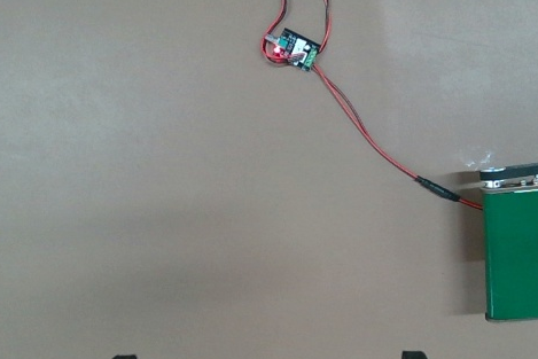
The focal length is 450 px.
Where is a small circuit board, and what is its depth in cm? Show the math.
Pixel: (303, 49)
Endpoints: (277, 40), (314, 59)
Span in pixels = √((314 − 277)² + (59 − 40)²) = 42 px
Real span ≈ 5.0 cm
Depth = focal length × real span / span in pixels = 450 × 5.0 / 42 = 53.6 cm
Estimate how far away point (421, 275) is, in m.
0.579
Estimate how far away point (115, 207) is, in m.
0.587
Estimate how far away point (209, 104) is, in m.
0.559
